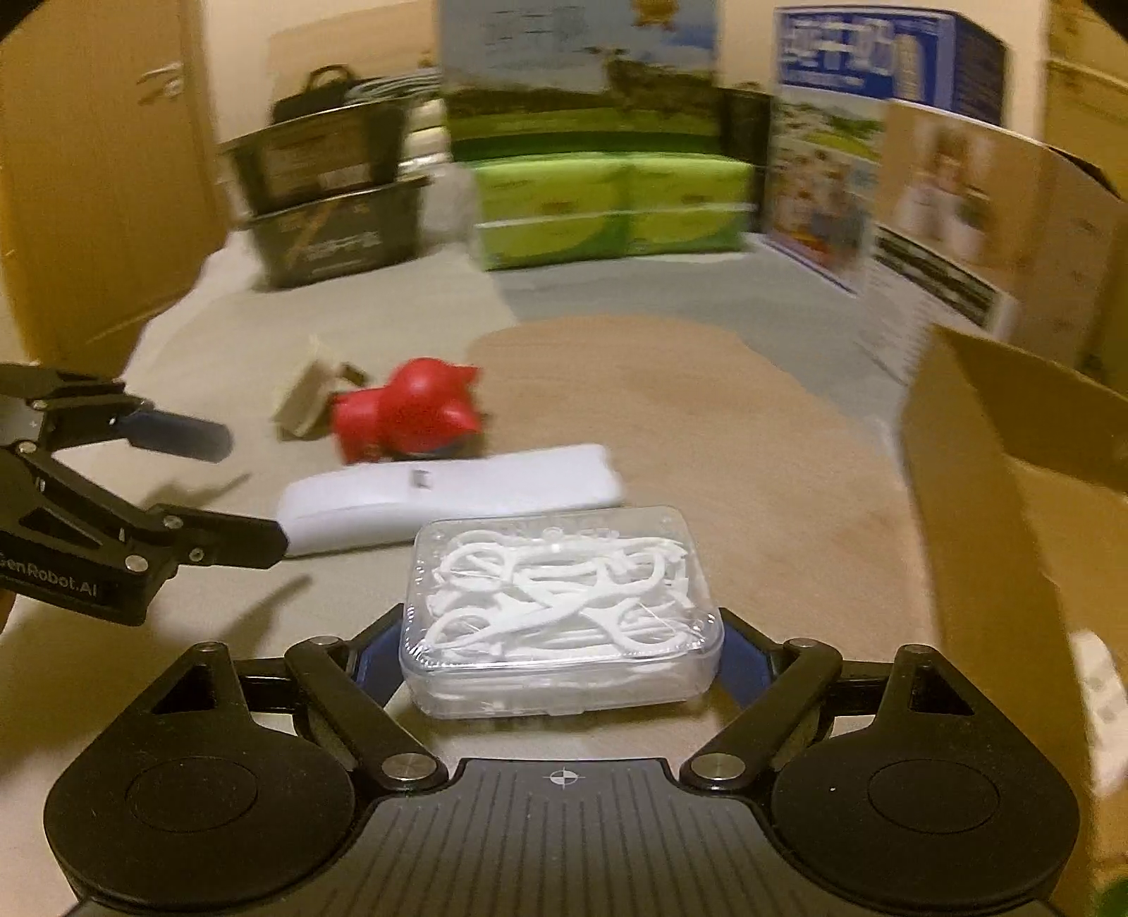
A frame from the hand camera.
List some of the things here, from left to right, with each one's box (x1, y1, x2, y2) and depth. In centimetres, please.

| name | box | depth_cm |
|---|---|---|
| dark plastic basket | [221, 100, 407, 215] | 37.0 |
| dark plastic basket | [247, 176, 429, 287] | 42.7 |
| beige plastic object | [271, 337, 368, 437] | 23.9 |
| white plastic remote | [277, 444, 623, 557] | 18.9 |
| red toy figurine | [332, 358, 481, 464] | 21.0 |
| blue carton box | [436, 0, 721, 161] | 36.0 |
| green tissue pack | [470, 152, 751, 269] | 38.9 |

